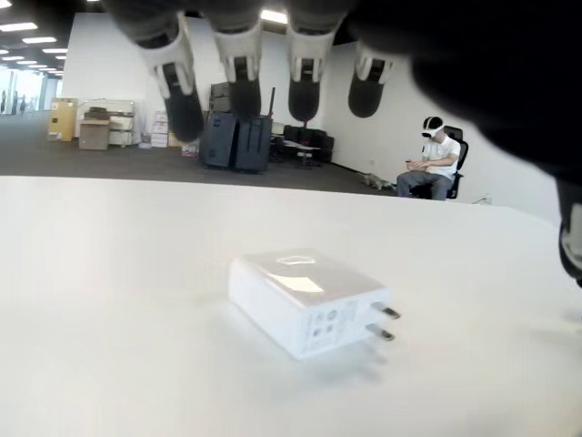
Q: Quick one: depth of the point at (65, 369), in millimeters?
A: 119
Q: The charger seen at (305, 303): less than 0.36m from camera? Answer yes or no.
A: yes
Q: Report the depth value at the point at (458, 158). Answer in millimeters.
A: 3333
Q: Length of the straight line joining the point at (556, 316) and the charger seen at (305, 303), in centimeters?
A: 24
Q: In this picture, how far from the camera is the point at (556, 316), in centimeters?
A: 24
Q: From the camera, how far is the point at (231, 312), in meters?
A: 0.20
